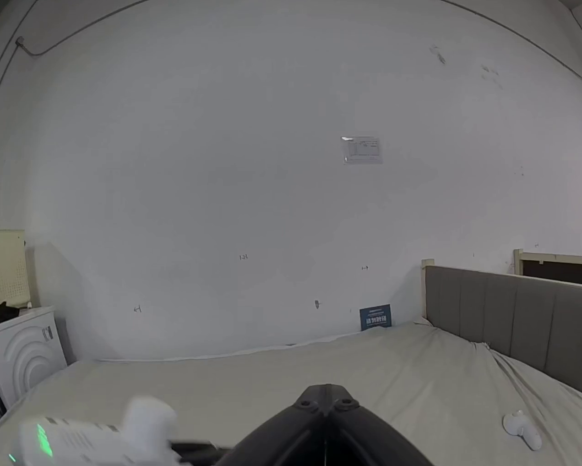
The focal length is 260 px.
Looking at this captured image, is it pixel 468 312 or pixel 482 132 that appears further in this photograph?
pixel 482 132

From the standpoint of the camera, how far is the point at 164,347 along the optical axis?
122.6 cm

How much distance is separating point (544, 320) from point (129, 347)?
1863 mm

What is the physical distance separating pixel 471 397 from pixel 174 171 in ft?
5.21

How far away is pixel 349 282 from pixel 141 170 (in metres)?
1.30

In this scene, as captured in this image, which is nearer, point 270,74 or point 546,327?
point 546,327

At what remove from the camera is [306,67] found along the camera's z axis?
1403 millimetres

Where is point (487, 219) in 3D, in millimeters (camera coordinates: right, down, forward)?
(1273, -140, 1386)

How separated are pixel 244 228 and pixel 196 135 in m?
0.59

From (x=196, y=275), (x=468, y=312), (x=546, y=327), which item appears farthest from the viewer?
(x=196, y=275)

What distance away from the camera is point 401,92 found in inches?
56.11

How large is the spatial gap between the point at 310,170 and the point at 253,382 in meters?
1.03

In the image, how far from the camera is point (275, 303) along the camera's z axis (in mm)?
1276

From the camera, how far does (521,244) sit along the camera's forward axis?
4.552 ft

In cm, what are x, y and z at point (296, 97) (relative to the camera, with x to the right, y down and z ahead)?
(0.9, -77.5, 138.2)

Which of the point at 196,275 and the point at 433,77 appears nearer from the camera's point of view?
the point at 196,275

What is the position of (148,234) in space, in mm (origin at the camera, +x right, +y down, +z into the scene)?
(-766, -18, 1279)

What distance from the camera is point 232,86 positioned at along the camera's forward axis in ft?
4.49

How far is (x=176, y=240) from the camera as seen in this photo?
128.1 centimetres

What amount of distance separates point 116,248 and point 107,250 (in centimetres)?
7.4

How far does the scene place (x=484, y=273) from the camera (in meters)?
0.77

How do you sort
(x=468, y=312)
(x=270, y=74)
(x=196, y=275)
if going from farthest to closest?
(x=270, y=74) → (x=196, y=275) → (x=468, y=312)

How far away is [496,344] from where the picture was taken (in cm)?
65.2
